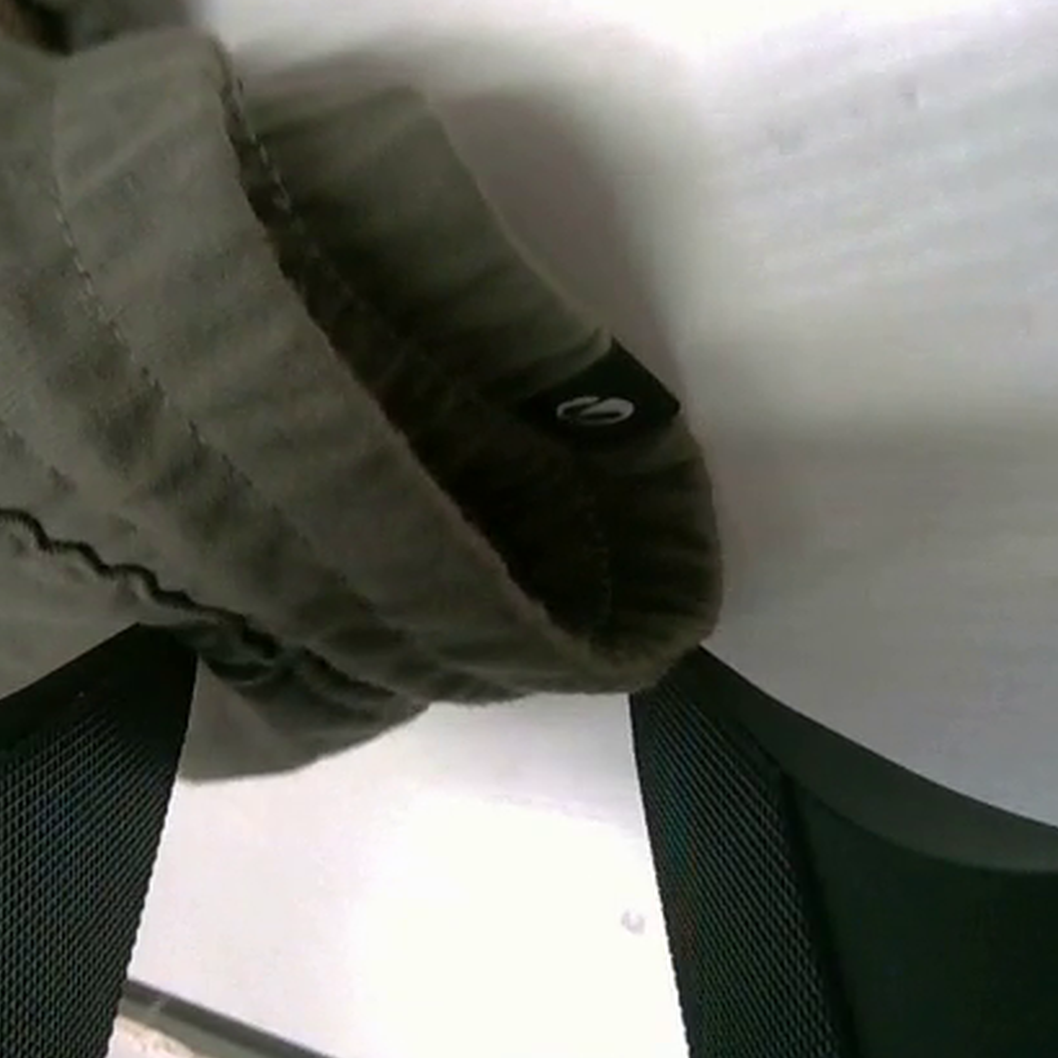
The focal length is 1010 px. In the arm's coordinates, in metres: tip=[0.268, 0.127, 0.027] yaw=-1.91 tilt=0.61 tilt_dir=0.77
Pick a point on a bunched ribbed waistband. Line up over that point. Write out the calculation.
Bunched ribbed waistband: at (269, 403)
Spot straight below the gripper: (406, 633)
Error right in the picture ≈ 0.007 m, ignoring height (the point only appears left of the landing spot because of the viewpoint)
Error up in the picture ≈ 0.055 m
Picture right, in the arm's axes = (cos(yaw), sin(yaw)) = (cos(-1.91), sin(-1.91)) = (-0.333, -0.943)
Picture up, in the arm's axes = (-sin(yaw), cos(yaw)) = (0.943, -0.333)
Move = error right × picture right + error up × picture up = 0.007 × (-0.333, -0.943) + 0.055 × (0.943, -0.333) = (0.050, -0.025) m
Target = tip + move = (0.268, 0.127) + (0.050, -0.025) = (0.318, 0.102) m
Length of the move = √(0.050² + (-0.025)²) = 0.056 m
Lined up before moving (within 0.02 m)? 0.056 ≥ 0.02, so no
